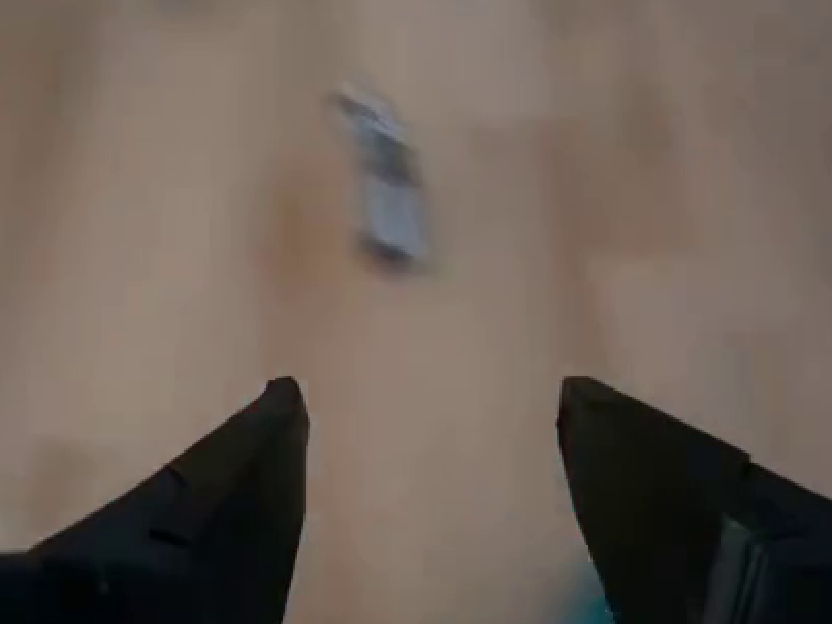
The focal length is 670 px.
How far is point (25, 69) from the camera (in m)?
0.356
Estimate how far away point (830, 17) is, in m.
0.342
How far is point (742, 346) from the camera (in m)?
0.262
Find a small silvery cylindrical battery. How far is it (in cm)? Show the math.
Pixel: (395, 240)
Endpoints: (360, 182), (415, 173)
Span in the image = √((415 − 360)² + (182 − 173)²) = 56 px
Physical span ≈ 2.6 cm
Depth = focal length × physical span / span in the image = 670 × 2.6 / 56 = 31.1 cm
